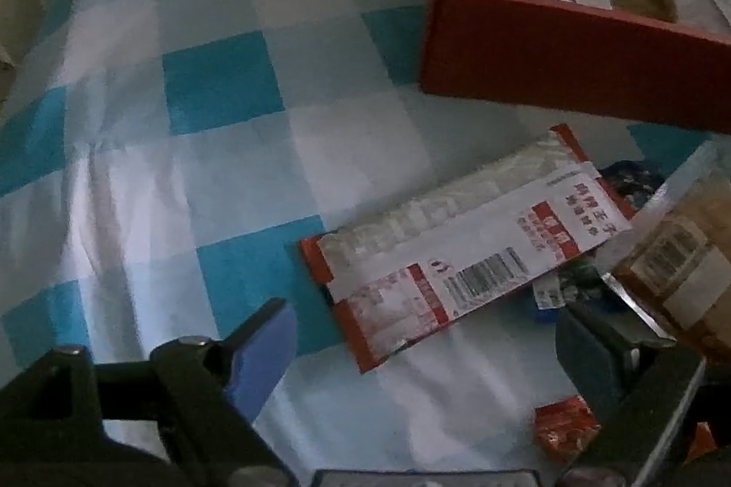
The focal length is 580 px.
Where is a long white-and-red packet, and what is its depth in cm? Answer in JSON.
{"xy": [468, 251], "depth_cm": 22.9}
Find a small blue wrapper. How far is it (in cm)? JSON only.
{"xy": [633, 182], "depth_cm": 26.1}
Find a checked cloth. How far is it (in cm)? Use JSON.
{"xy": [175, 105], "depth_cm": 25.4}
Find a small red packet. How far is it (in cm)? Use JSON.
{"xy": [564, 425], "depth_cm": 20.5}
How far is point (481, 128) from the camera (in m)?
0.276
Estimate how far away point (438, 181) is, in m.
0.258
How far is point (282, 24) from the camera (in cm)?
29.0
